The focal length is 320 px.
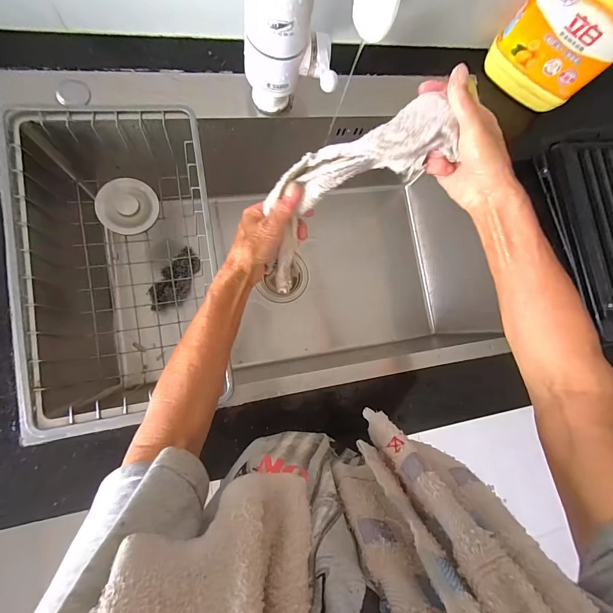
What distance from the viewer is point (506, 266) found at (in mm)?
300

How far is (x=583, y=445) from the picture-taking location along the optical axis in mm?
231

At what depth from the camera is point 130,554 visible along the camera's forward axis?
178 mm

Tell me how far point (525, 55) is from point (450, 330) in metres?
0.45

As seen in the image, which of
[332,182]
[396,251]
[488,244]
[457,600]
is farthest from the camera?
[396,251]

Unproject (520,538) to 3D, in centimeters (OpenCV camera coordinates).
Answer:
(13.3, 14.4, 19.5)

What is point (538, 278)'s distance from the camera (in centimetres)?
28.2

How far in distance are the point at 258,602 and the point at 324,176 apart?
0.34 m

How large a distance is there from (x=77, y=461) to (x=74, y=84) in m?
0.45

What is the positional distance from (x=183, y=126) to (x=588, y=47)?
1.814 ft

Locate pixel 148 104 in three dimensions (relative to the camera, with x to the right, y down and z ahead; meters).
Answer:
(-0.202, -0.259, 0.424)

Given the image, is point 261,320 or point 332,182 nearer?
point 332,182

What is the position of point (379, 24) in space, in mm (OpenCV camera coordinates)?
(50, -190, 221)

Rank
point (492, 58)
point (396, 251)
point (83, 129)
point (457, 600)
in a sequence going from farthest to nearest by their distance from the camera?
point (396, 251) > point (492, 58) > point (83, 129) > point (457, 600)

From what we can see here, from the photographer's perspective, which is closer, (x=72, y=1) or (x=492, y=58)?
(x=72, y=1)

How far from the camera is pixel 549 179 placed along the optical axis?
0.50m

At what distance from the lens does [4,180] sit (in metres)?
0.38

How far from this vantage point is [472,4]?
47.4cm

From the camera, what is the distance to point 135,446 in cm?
29.4

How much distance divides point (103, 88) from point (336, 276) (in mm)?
722

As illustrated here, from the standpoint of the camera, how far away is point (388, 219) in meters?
0.88

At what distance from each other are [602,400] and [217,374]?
33.8 centimetres
